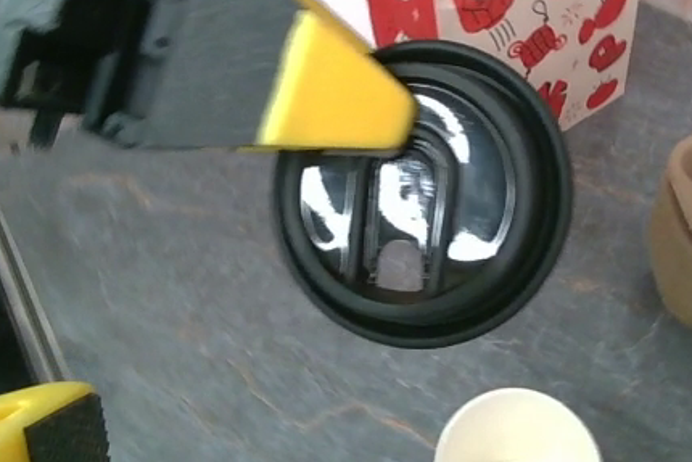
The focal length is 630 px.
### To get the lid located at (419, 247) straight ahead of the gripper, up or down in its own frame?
down

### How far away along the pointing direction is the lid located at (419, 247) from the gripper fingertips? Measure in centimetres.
8.0

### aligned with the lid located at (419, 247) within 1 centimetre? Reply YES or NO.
NO

